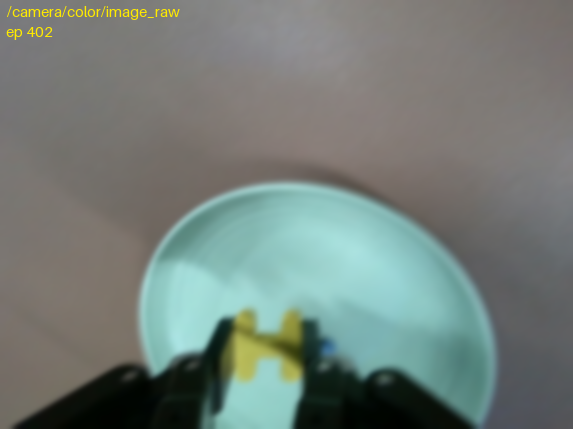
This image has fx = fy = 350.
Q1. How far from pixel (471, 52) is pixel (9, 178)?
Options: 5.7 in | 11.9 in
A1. 11.9 in

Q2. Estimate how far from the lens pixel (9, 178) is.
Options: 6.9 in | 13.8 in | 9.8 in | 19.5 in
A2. 9.8 in

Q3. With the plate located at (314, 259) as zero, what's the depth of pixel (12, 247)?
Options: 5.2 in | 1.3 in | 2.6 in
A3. 2.6 in

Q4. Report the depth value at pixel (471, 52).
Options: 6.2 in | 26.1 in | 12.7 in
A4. 6.2 in

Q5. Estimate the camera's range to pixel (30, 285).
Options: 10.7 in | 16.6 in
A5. 10.7 in

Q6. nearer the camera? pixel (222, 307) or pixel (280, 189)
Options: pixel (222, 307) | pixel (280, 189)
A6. pixel (280, 189)

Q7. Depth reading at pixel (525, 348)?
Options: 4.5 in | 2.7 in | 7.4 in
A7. 7.4 in

